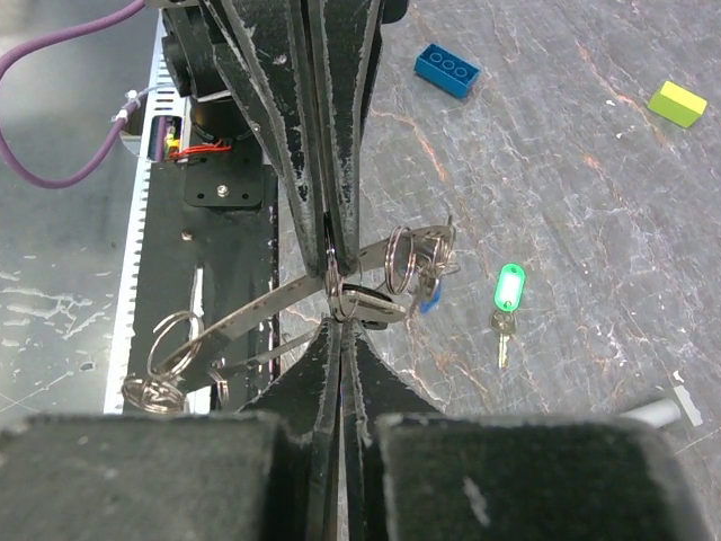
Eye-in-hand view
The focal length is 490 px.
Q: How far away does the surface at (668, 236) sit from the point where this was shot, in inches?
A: Approximately 19.7 inches.
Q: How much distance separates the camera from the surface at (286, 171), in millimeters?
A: Approximately 111 millimeters.
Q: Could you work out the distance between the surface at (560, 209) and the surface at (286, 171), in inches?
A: Approximately 17.5 inches.
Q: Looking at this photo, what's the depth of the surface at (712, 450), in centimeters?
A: Approximately 41.3 centimeters.
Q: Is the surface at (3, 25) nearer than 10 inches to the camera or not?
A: No.
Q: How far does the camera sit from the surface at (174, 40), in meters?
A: Approximately 0.355 meters.
